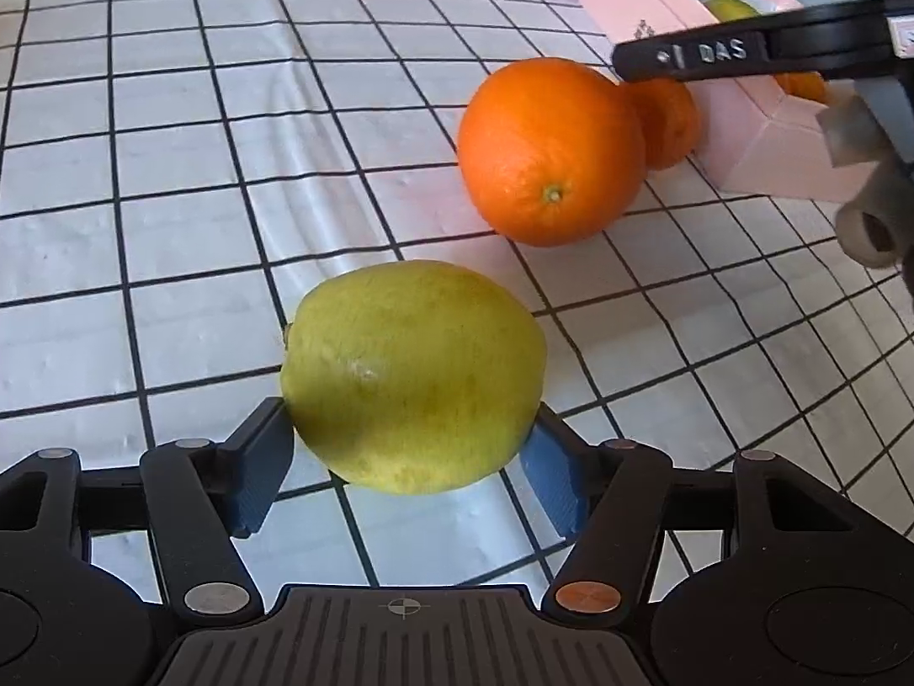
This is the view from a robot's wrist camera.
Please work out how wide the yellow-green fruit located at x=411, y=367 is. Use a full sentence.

The width across the yellow-green fruit located at x=411, y=367 works out to 5.5 centimetres.

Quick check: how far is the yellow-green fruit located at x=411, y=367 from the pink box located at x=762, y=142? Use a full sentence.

distance from the yellow-green fruit located at x=411, y=367 to the pink box located at x=762, y=142 is roughly 25.2 centimetres

